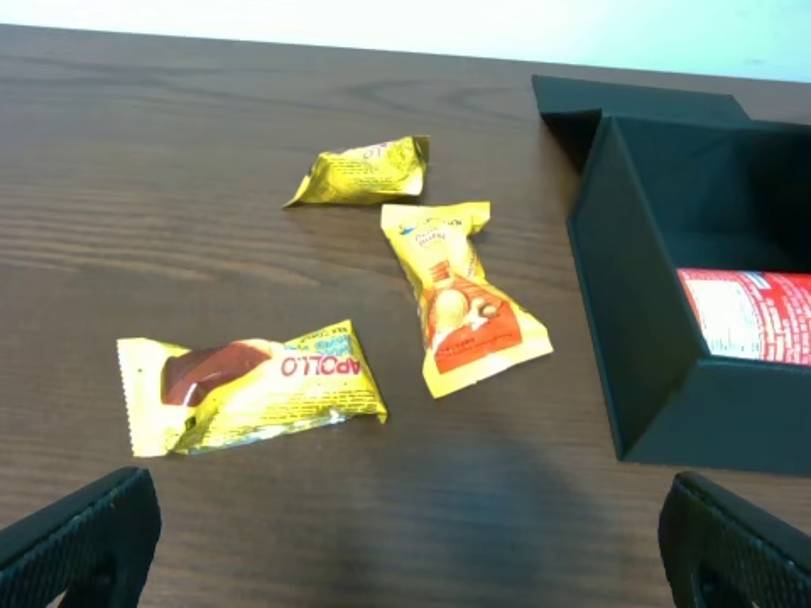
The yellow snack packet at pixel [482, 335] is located 7.3in from the end effector's fingertips.
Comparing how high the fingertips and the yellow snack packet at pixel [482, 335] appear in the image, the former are lower.
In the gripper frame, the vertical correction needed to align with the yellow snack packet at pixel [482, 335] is 2.5in down.
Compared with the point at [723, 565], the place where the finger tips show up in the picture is higher.
